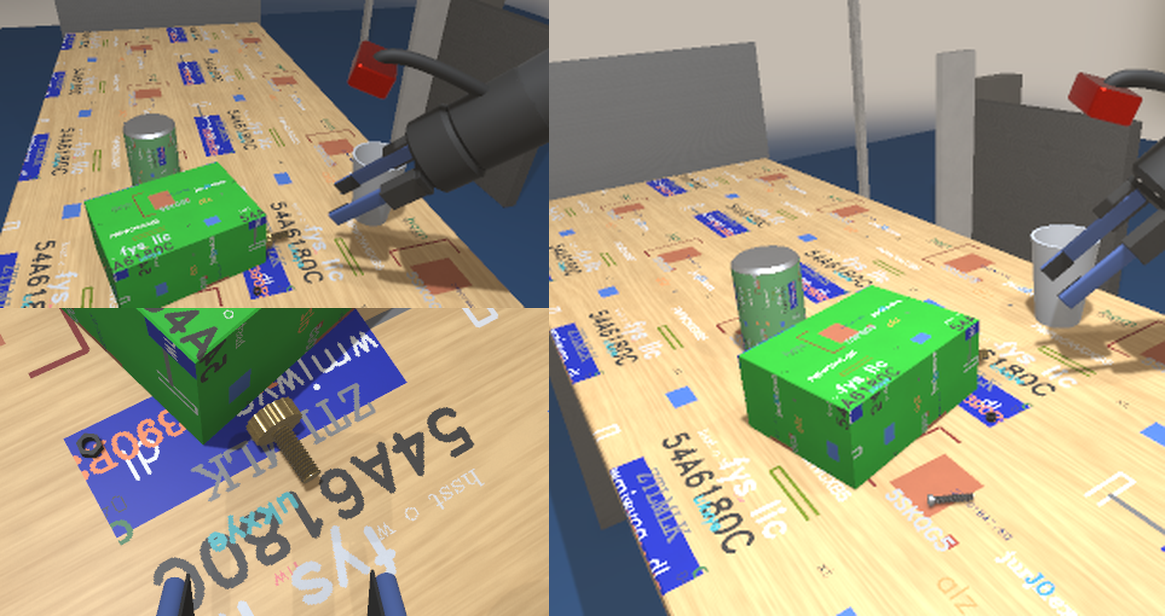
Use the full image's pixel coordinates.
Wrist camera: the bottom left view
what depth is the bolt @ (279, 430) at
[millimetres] It's 256 millimetres away.
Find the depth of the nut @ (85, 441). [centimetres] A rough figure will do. Estimated at 26 centimetres.
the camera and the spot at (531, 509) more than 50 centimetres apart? no
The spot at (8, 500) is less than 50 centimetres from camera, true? yes
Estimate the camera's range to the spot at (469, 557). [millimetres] Roughly 262 millimetres.
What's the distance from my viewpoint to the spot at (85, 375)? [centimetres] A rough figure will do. Close to 27 centimetres.
